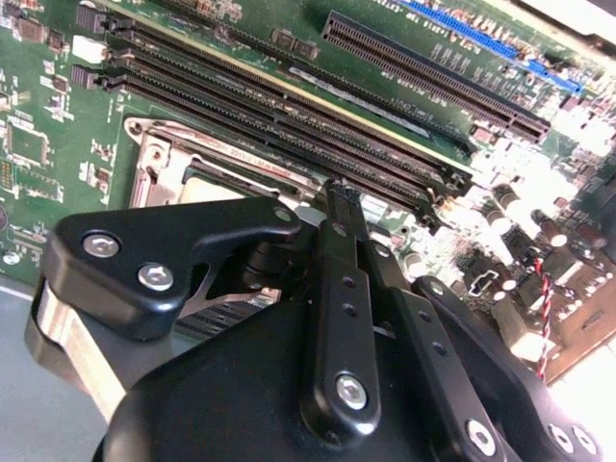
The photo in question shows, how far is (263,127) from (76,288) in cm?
10.3

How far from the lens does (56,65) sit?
150 mm

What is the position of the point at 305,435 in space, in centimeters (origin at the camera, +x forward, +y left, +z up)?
(6.0, 0.0, -3.3)

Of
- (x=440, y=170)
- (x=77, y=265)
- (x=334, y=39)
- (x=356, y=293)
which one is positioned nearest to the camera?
(x=77, y=265)

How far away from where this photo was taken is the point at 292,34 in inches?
5.39

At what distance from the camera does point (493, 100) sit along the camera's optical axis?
134 mm

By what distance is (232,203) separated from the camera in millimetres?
108

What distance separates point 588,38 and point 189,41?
9.8cm

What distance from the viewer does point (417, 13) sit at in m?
0.130

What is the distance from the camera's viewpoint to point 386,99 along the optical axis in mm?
146

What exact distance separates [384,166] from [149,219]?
10.0cm

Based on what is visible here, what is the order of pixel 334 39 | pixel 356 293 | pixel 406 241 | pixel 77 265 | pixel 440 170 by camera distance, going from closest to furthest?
1. pixel 77 265
2. pixel 356 293
3. pixel 334 39
4. pixel 440 170
5. pixel 406 241

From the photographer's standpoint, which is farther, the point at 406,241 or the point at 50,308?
the point at 406,241

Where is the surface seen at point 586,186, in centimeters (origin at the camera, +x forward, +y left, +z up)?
(15.9, -11.8, 1.8)

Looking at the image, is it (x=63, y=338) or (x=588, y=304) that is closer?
(x=63, y=338)

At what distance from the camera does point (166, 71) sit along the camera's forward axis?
143mm

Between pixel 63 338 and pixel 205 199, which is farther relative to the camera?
pixel 205 199

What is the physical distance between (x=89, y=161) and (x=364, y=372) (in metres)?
0.159

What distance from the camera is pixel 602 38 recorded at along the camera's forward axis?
0.072m

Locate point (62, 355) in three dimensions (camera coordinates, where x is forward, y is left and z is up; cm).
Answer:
(7.7, 5.0, -2.6)

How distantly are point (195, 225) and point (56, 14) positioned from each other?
114mm

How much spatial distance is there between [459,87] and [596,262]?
10.1 centimetres

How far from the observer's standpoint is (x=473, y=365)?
99 millimetres
